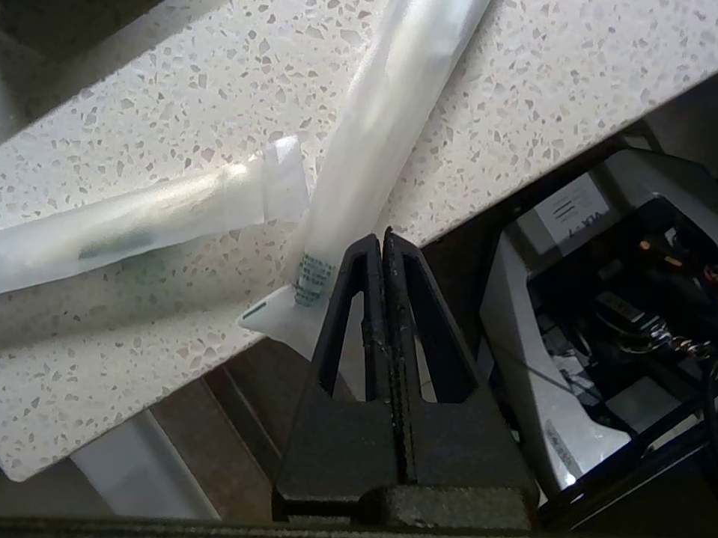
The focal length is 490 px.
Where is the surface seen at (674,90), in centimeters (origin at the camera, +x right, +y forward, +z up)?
(12.1, 19.2, 6.8)

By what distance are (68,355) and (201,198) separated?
0.307ft

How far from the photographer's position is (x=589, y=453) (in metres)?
0.813

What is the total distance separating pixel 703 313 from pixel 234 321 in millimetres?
874

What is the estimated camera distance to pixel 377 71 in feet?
0.609

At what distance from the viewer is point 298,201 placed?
0.189m

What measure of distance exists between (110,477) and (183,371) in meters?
0.349

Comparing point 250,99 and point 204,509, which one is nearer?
point 250,99

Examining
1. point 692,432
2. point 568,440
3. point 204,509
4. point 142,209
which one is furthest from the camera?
point 568,440

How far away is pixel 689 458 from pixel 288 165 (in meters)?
0.218

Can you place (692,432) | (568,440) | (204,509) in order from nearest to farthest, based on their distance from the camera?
(692,432)
(204,509)
(568,440)

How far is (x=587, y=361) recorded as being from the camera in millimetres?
831

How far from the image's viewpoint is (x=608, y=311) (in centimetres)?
35.7

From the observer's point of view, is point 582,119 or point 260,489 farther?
point 260,489

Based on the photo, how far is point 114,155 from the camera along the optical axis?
19.2 cm

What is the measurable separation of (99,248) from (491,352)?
0.762 meters

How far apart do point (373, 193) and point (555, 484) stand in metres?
0.799

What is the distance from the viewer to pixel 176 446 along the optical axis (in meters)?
0.489

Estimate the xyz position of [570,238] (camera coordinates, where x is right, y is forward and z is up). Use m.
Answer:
(0.333, 0.785, 0.048)

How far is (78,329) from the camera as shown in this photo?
0.653ft

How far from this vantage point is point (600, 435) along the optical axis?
819 millimetres

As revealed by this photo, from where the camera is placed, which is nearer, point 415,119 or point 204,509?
point 415,119

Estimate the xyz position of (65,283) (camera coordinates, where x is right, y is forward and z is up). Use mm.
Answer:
(-121, 196, -6)
